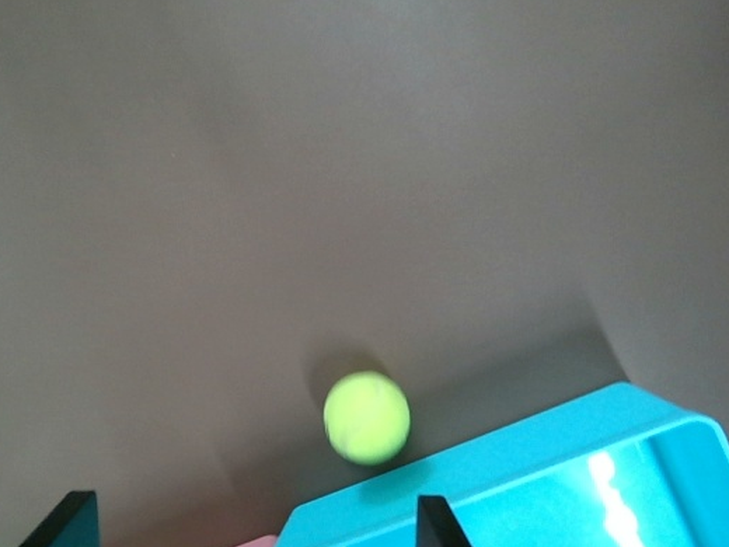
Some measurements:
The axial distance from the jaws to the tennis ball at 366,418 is twenty-five centimetres.
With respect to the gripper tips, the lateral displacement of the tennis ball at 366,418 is seven centimetres right.
